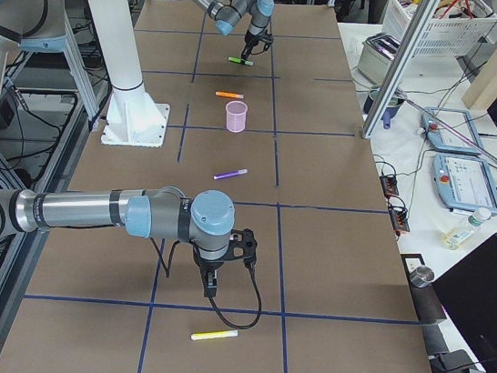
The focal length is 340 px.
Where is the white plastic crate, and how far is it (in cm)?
(456, 26), 184.4 cm
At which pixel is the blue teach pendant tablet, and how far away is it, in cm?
(445, 129), 154.5 cm
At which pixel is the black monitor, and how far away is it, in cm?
(472, 293), 85.7 cm
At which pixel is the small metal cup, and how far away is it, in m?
(421, 277), 1.088 m
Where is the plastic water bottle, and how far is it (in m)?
(462, 229), 1.181 m
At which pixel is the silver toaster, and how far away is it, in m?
(378, 51), 1.770 m
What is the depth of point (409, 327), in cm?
98.3
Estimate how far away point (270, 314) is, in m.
1.01
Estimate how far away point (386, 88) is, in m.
1.24
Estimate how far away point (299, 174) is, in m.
1.33
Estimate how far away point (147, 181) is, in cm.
130.4
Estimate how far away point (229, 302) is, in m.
1.03
